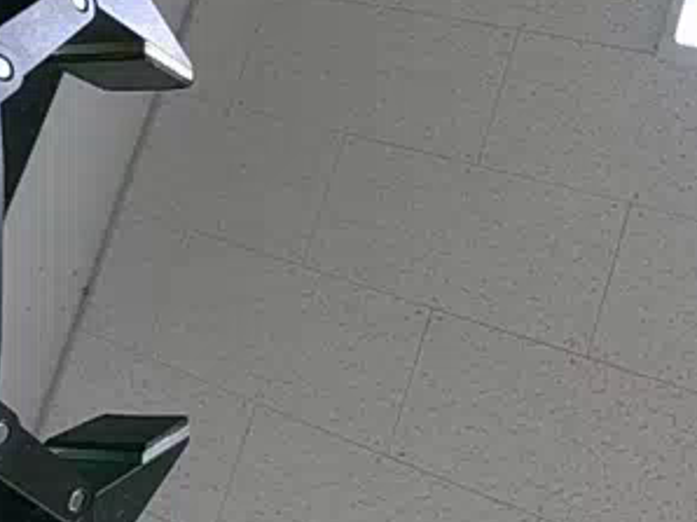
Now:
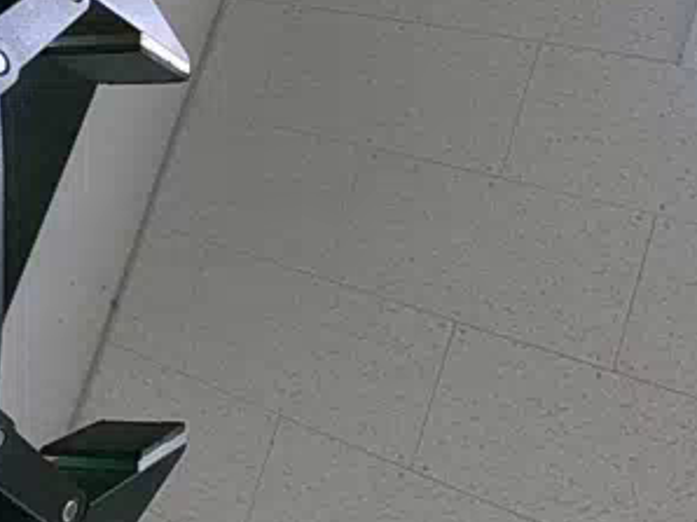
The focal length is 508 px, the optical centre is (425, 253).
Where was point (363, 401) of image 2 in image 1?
[340, 388]
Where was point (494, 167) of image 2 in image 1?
[472, 155]
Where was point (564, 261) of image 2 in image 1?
[540, 248]
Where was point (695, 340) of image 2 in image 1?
[667, 327]
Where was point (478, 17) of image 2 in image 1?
[457, 4]
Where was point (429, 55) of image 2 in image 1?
[407, 41]
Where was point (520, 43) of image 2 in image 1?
[498, 31]
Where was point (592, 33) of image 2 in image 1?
[570, 23]
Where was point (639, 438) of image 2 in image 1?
[611, 423]
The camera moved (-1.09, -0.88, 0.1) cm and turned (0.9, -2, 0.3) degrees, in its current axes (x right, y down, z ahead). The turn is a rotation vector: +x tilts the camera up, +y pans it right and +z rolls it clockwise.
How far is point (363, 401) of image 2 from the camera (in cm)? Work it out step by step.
Match in image 1: (340, 388)
Lens distortion: small
Without the rotation = (340, 388) rotated by (-0.9, 2, -0.3) degrees = (359, 396)
Disparity in y = 396 - 401 = -5 px, too small to triangulate
Depth by eye: about 100.3 cm
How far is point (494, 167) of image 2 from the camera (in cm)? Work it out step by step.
Match in image 1: (472, 155)
Lens distortion: small
Without the rotation = (472, 155) rotated by (-0.9, 2, -0.3) degrees = (489, 163)
Disparity in x = 489 - 494 = -5 px, too small to triangulate
Depth by eye: about 101.1 cm
